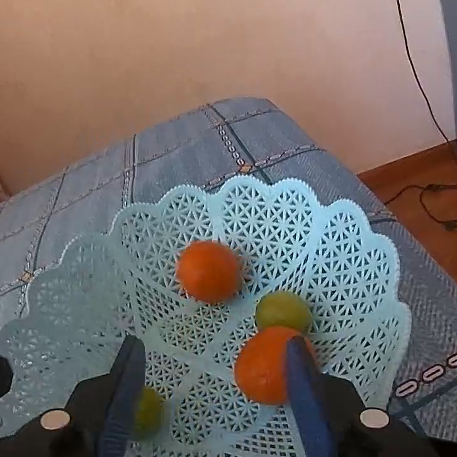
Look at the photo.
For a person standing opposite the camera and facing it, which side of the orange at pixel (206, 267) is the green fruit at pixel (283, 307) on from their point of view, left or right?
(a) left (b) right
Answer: (a)
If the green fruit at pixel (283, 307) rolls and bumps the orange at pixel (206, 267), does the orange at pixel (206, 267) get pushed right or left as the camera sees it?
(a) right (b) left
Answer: (b)
